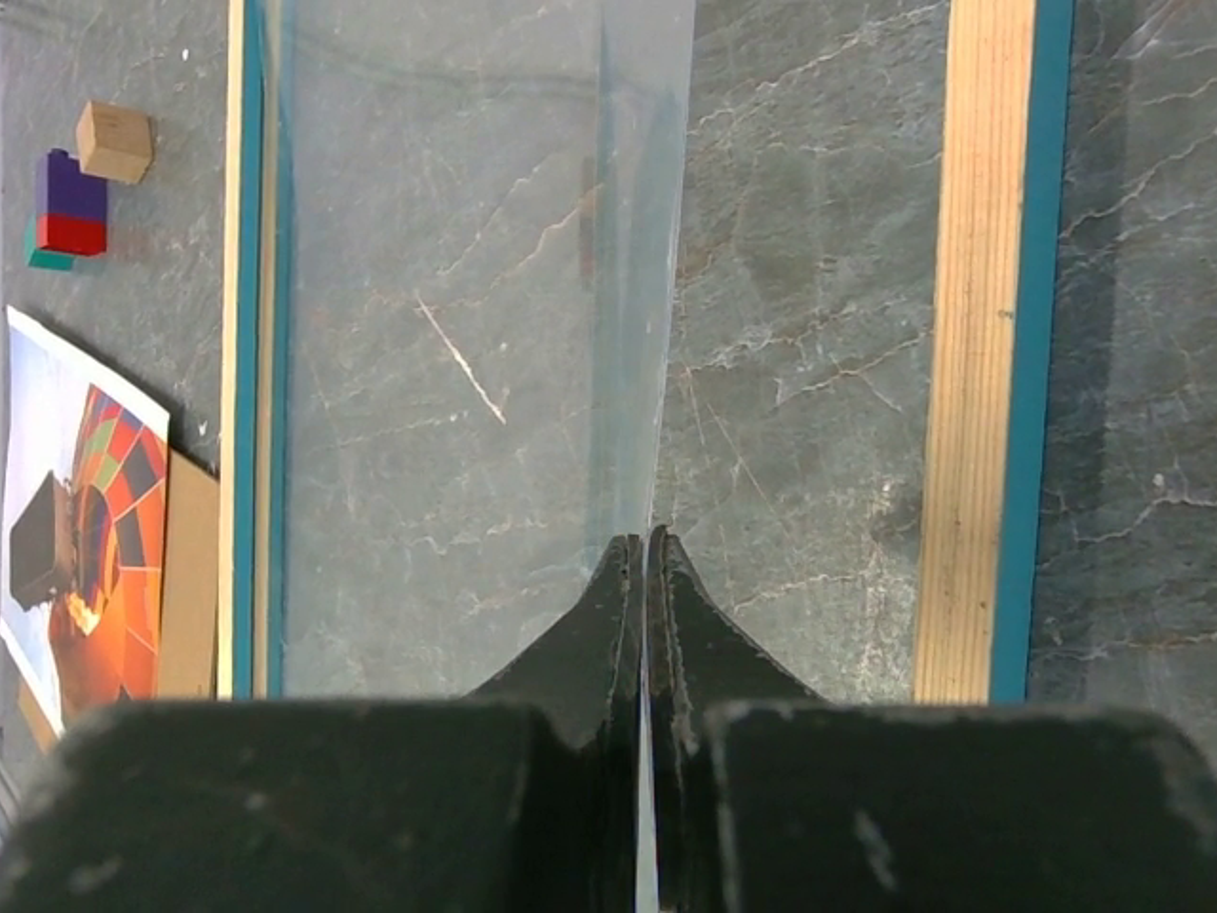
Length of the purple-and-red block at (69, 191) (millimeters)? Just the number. 60
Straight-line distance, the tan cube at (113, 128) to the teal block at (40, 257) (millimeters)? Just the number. 172
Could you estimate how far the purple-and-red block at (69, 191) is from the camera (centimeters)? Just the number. 52.1
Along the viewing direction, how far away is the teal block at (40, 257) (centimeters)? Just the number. 57.2
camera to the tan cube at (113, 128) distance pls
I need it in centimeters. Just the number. 46.2
